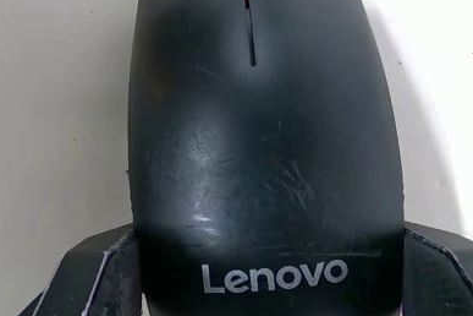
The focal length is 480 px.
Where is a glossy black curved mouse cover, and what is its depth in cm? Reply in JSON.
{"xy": [267, 172], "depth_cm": 8.6}
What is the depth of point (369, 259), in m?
0.086
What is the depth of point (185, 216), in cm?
8.6
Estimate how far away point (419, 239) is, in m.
0.085
